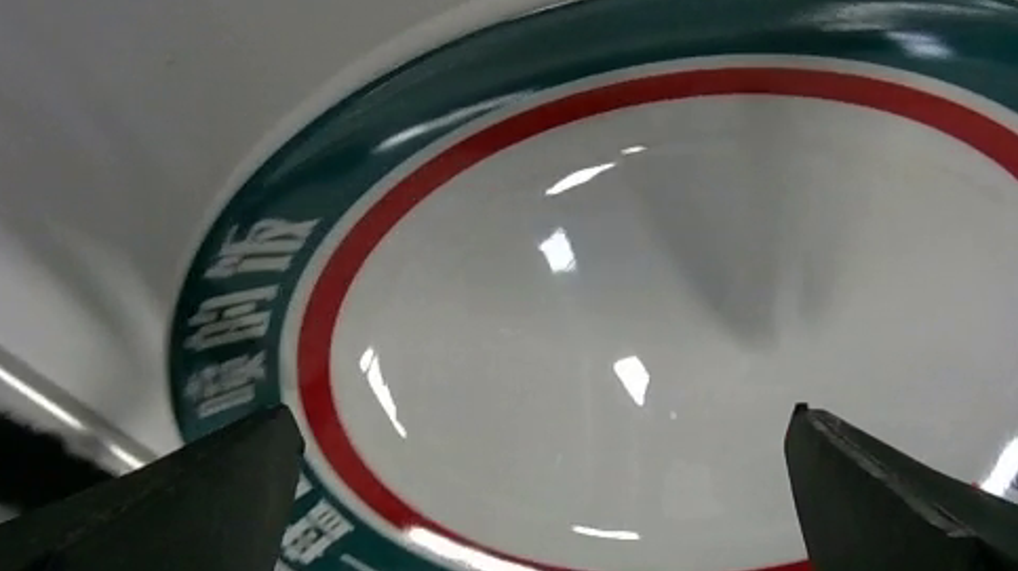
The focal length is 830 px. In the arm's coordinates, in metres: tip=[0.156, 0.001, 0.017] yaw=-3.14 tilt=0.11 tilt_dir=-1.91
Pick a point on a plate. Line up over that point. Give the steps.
Plate: pixel (546, 277)
Going straight down, the gripper lands at: (536, 346)
Gap right in the image ≈ 0.003 m
Gap up in the image ≈ 0.018 m
Image right, in the arm's axes = (cos(yaw), sin(yaw)) = (cos(-3.14), sin(-3.14)) = (-1.000, -0.002)
Image up, in the arm's axes = (-sin(yaw), cos(yaw)) = (0.002, -1.000)
Move = gap right × image right + gap up × image up = 0.003 × (-1.000, -0.002) + 0.018 × (0.002, -1.000) = (-0.003, -0.018) m
New position = tip + move = (0.156, 0.001) + (-0.003, -0.018) = (0.153, -0.017) m
Distance to move = √((-0.003)² + (-0.018)²) = 0.018 m
Lined up before moving (within 0.02 m)? 0.018 < 0.02, so yes
